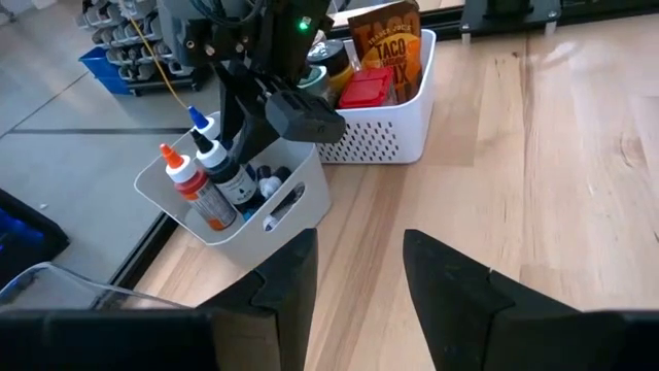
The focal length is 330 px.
> How much distance separates the camera from the point at [184, 220]? Measure in cm. Format: JSON
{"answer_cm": 40.3}
> Relative to the camera, is the point at [434, 111] nearer than the point at [489, 278]? Format: JSON
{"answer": false}
> Give me the direct distance from the point at [173, 21] to the point at [434, 111]. Measure in cm. Format: JSON
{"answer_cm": 30.9}
